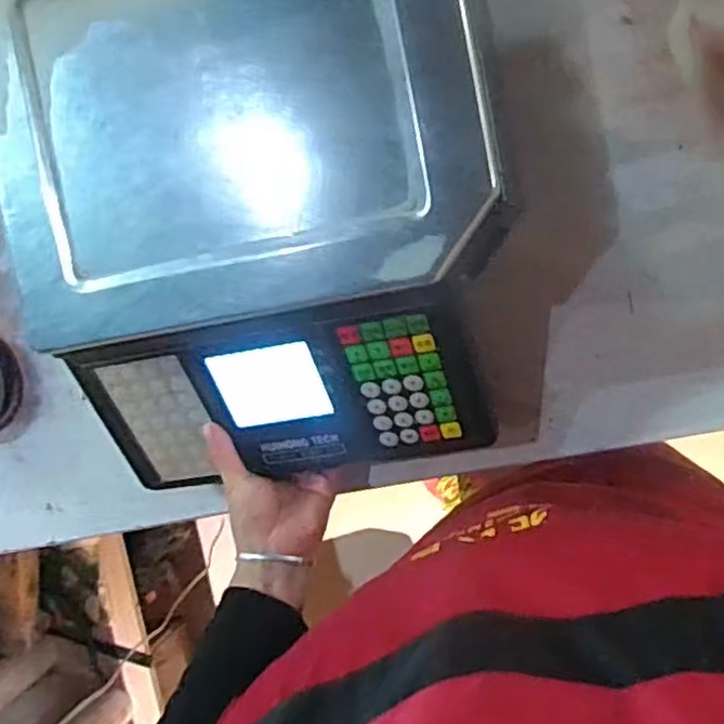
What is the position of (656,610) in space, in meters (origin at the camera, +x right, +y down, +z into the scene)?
(0.115, 0.097, 0.279)

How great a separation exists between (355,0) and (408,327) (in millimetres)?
217

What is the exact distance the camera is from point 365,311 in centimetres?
50.6

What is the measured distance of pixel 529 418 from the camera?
2.010ft

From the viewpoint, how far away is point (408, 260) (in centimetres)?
46.6

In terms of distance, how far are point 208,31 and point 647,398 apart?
0.437 metres

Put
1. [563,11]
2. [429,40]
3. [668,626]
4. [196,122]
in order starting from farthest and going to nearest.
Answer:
[563,11] > [196,122] > [429,40] > [668,626]

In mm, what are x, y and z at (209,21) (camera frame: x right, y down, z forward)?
(-100, -226, 474)

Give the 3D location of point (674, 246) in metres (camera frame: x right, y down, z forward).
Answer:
(0.255, -0.094, 0.564)

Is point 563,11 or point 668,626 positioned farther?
point 563,11

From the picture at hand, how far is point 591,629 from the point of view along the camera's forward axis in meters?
0.281

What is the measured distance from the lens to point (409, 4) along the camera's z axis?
43.4 cm

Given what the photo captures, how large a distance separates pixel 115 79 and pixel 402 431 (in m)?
0.326

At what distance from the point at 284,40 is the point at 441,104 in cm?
11.5

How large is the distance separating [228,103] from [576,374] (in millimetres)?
347

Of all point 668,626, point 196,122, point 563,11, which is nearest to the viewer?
point 668,626

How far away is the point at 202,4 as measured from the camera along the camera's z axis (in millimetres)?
473

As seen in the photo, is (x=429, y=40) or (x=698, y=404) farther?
(x=698, y=404)

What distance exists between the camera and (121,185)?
50.9 centimetres

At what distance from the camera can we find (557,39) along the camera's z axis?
565 mm

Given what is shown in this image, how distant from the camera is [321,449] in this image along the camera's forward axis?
592mm

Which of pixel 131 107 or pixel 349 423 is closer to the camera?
pixel 131 107

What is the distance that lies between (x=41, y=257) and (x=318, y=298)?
0.207 m
